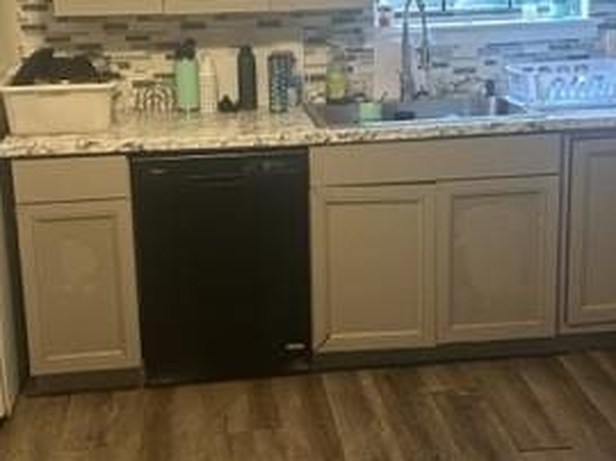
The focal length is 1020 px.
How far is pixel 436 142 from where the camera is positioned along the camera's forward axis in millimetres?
3452

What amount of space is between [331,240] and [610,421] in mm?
1075

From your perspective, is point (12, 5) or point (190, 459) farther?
point (12, 5)

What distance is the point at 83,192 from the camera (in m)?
3.37

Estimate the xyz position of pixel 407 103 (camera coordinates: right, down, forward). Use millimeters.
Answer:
(384, -491, 3916)

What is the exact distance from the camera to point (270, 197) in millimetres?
3433

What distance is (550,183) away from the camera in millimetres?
3546

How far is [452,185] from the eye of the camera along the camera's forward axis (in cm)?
351

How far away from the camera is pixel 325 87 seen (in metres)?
3.94

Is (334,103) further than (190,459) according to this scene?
Yes

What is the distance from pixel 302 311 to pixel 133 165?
30.4 inches

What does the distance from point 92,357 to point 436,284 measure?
1.22m

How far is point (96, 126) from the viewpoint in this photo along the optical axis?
3.44 m

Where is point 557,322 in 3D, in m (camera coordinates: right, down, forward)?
(0.91, 0.33, 3.71)

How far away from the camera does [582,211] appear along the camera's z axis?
359 cm

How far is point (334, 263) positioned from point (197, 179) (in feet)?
1.84

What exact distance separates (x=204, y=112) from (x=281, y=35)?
44cm

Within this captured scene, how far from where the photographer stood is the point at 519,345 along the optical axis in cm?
376

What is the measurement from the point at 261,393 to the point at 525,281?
1.02 metres

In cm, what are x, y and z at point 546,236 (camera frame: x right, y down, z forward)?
(84, 2, 360)
